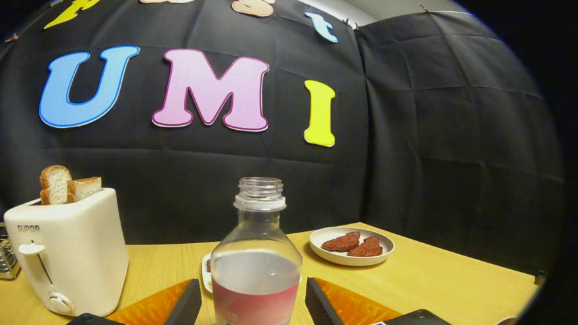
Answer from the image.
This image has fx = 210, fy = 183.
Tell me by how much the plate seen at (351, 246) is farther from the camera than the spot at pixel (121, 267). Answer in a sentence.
Seen from the camera, the plate seen at (351, 246) lies further off than the spot at pixel (121, 267) by about 9.2 inches.
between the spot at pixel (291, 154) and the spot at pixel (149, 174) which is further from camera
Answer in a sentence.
Depth comparison of the spot at pixel (291, 154) and the spot at pixel (149, 174): the farther is the spot at pixel (291, 154).
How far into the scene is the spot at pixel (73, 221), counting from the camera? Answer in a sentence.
The spot at pixel (73, 221) is at a depth of 4.4 inches.
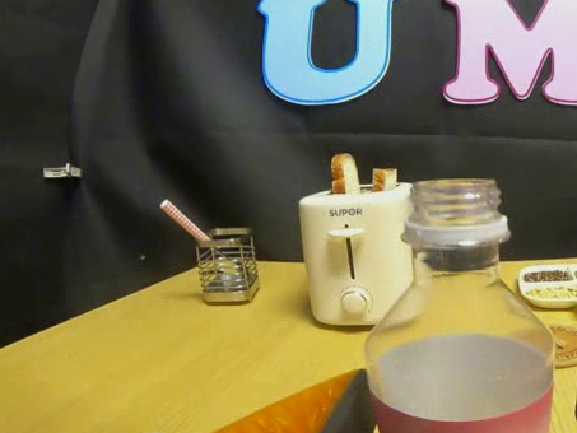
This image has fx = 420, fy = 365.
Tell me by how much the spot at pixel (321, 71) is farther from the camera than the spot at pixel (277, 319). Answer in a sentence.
Seen from the camera, the spot at pixel (321, 71) lies further off than the spot at pixel (277, 319) by about 9.3 inches.
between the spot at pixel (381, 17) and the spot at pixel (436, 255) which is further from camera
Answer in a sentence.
Depth comparison of the spot at pixel (381, 17) and the spot at pixel (436, 255): the farther is the spot at pixel (381, 17).
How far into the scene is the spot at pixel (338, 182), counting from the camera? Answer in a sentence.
The spot at pixel (338, 182) is at a depth of 18.7 inches.
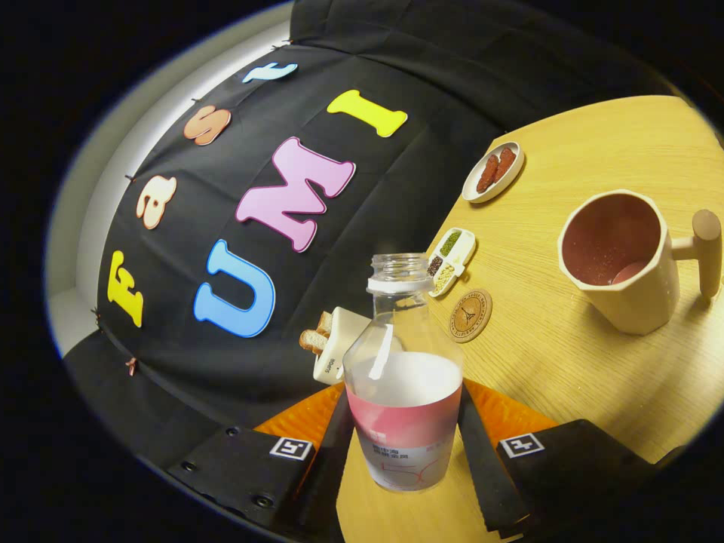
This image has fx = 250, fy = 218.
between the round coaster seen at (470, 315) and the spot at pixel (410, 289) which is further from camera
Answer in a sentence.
Depth comparison of the round coaster seen at (470, 315) and the spot at pixel (410, 289): the farther is the round coaster seen at (470, 315).
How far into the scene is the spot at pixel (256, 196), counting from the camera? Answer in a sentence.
The spot at pixel (256, 196) is at a depth of 26.2 inches.
